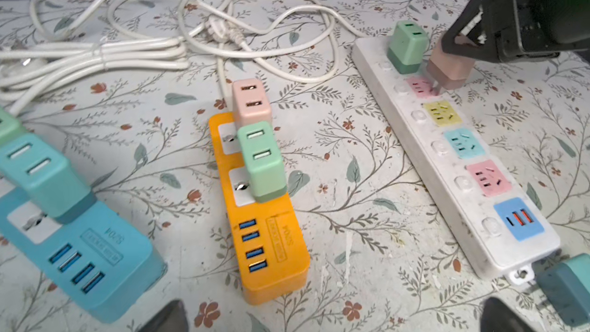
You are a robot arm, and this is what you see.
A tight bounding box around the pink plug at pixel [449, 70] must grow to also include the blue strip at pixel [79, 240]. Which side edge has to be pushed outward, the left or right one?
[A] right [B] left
[B] left
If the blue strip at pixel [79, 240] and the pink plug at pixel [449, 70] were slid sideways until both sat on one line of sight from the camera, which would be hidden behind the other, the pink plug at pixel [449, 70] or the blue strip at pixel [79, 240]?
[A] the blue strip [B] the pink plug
[B] the pink plug
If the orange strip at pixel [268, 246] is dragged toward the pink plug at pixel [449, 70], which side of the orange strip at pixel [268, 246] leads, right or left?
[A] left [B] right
[B] right
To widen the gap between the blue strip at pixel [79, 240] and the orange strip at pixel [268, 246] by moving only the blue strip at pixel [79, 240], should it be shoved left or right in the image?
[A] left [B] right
[A] left
